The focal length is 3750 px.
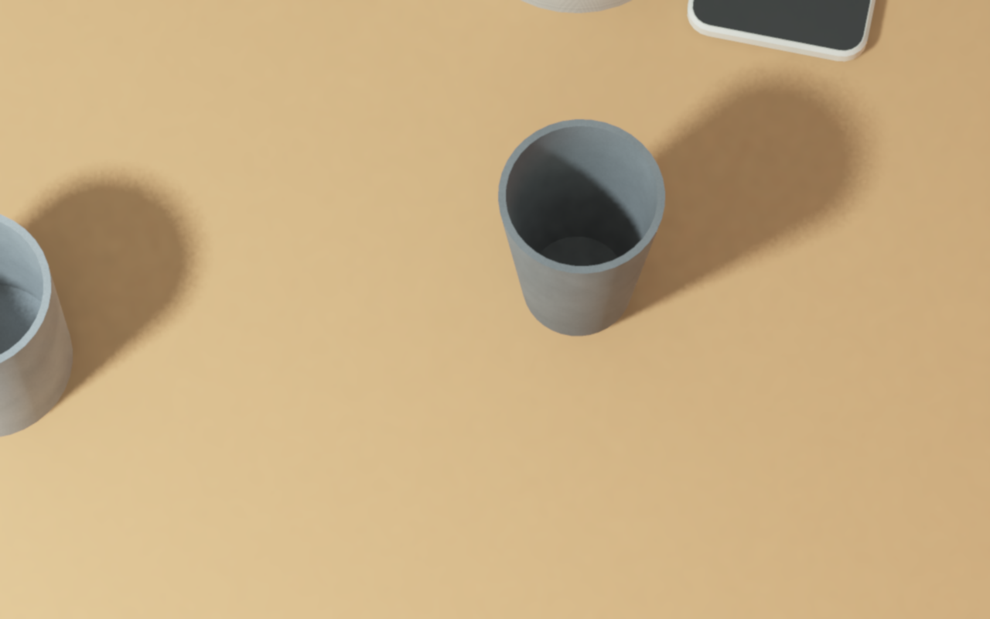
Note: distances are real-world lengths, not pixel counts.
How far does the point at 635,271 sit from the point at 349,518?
0.510ft

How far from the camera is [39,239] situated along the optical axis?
5.118ft

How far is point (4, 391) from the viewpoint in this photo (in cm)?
148.4

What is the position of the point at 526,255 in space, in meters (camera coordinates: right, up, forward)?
(0.012, 0.021, 1.457)

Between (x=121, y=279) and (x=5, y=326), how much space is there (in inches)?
2.04

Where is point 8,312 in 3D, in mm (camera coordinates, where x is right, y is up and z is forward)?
(-200, -1, 1544)

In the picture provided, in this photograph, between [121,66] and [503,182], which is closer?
[503,182]

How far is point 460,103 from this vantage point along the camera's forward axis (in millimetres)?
1582

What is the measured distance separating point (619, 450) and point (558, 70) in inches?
6.75

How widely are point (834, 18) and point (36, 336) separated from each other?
37.0 cm

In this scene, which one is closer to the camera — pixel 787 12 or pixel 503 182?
pixel 503 182

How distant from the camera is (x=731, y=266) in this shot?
1555 mm

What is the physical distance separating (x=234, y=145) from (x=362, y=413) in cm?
13.2

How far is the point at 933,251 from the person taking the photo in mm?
1557

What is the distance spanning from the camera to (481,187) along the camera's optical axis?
156.8 centimetres

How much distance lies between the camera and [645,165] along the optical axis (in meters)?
1.472

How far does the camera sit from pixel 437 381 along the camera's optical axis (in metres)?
1.537

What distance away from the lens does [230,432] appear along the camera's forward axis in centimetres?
152.9

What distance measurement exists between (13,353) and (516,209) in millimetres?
207

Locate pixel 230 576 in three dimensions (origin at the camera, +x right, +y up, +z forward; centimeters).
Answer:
(-10.7, -10.8, 150.7)
